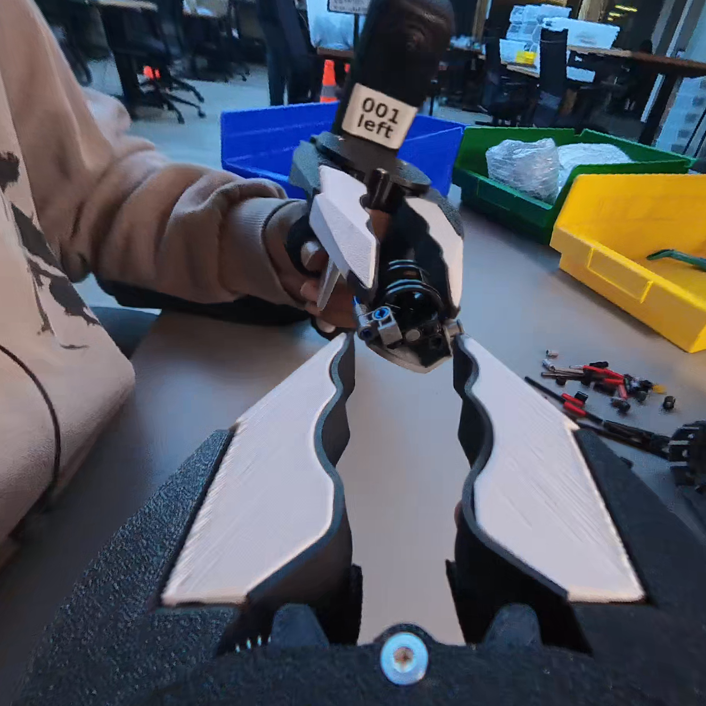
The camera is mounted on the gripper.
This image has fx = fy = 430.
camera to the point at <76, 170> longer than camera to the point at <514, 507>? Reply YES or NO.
YES.
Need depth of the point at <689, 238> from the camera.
Approximately 54.3 cm.
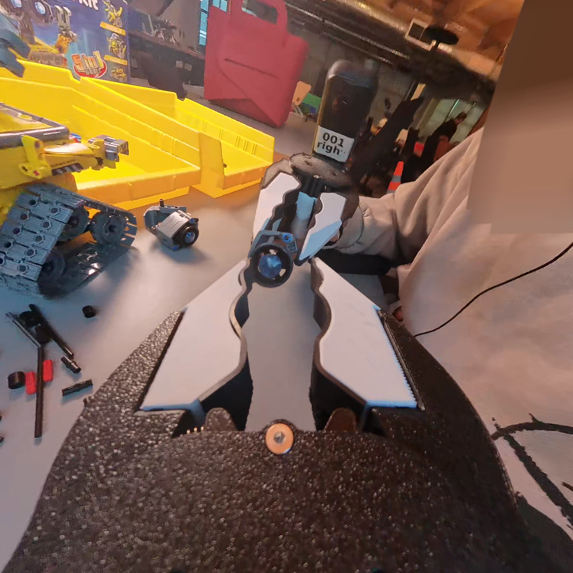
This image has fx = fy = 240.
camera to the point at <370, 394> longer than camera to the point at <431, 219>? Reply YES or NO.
NO.
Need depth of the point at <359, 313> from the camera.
Approximately 9.4 cm.
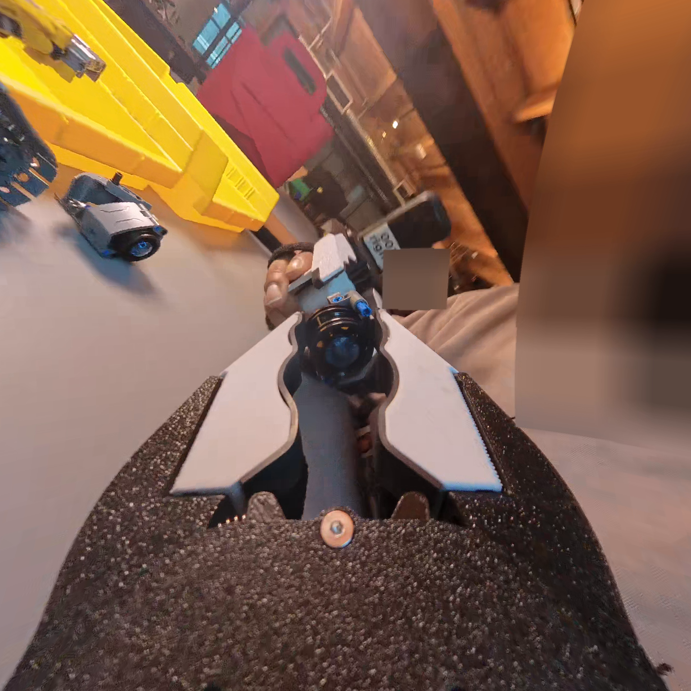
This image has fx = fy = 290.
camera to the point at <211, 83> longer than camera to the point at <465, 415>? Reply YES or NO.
YES.
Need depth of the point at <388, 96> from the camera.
Approximately 475.0 cm.
